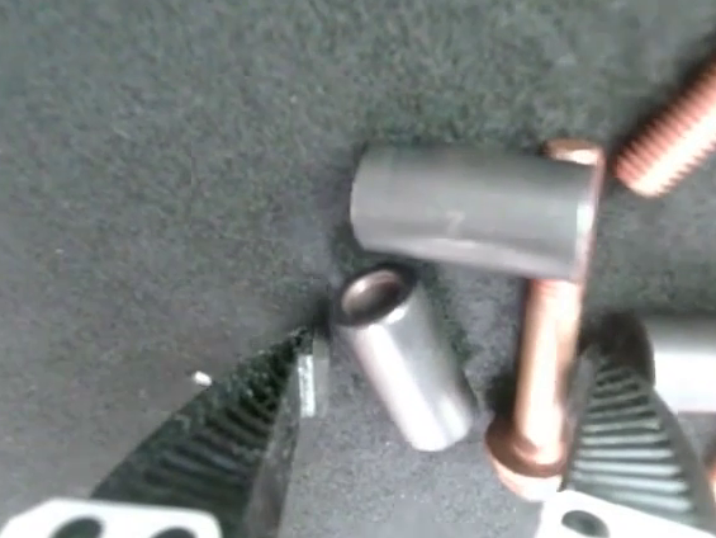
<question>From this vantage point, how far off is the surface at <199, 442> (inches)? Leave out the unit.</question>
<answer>3.6</answer>
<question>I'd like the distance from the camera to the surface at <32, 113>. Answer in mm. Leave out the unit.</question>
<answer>104</answer>
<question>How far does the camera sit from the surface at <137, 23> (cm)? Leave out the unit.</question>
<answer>9.7</answer>
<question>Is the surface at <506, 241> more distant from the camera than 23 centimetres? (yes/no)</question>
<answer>No</answer>
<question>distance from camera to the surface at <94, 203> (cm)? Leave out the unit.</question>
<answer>11.3</answer>
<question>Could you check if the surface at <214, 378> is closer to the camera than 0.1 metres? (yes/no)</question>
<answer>No</answer>
